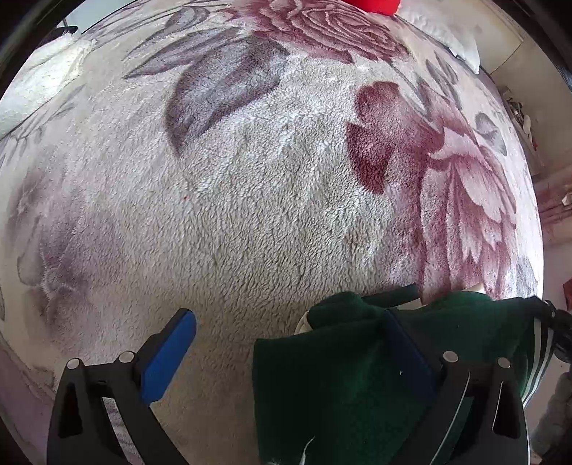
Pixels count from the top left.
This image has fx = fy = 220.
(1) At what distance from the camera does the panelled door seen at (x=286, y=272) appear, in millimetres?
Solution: I can't spot any panelled door.
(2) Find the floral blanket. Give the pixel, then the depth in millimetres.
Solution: (x=250, y=200), 165 mm
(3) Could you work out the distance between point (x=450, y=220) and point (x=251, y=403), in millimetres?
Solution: 273 mm
